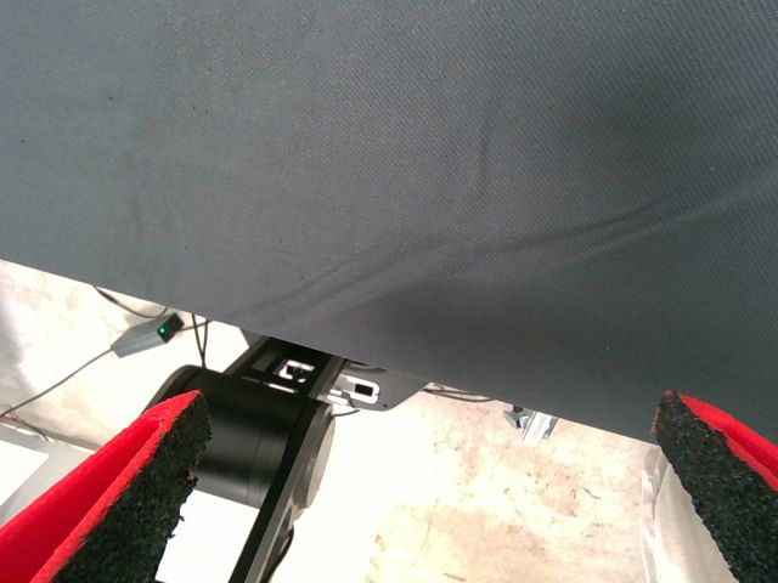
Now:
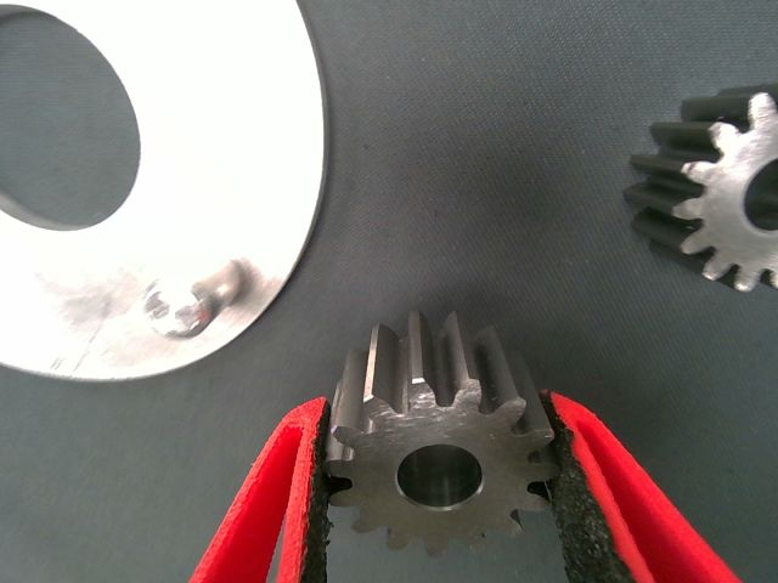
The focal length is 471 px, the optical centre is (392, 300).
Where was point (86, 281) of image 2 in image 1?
out of view
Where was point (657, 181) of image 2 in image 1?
out of view
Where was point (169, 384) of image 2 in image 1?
out of view
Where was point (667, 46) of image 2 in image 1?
out of view
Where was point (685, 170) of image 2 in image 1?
out of view
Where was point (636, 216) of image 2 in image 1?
out of view
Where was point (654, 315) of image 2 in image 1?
out of view
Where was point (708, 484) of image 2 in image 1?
out of view
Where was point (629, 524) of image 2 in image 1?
on the gripper
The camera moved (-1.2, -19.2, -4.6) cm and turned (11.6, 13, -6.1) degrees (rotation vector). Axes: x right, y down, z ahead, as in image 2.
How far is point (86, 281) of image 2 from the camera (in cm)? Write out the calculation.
Same point in image 1: out of view, so can't triangulate
Estimated depth ~ 11.6 cm
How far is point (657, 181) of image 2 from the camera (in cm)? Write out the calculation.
Same point in image 1: out of view, so can't triangulate
Estimated depth ~ 10.5 cm
